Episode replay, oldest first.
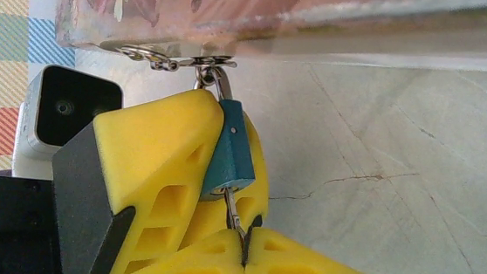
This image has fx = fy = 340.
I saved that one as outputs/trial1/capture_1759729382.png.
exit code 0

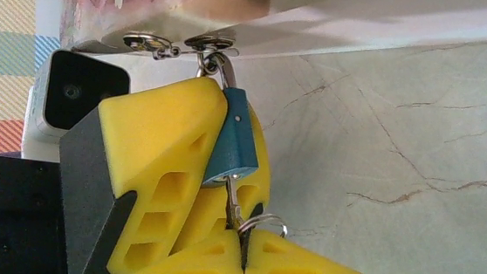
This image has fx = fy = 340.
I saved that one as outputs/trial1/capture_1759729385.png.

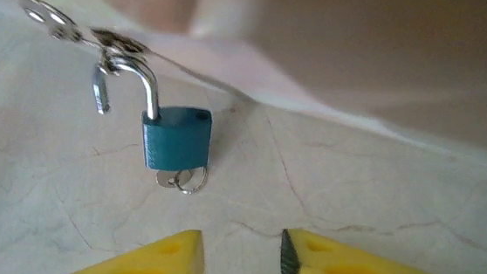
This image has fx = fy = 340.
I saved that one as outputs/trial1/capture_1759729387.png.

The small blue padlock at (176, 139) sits 1.8 inches from the gripper's fingertips.
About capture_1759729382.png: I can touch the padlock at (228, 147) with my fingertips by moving 0.2 inches left, 0.9 inches up and 0.6 inches forward.
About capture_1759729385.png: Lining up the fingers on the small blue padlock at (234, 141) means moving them 0.1 inches left and 1.0 inches up.
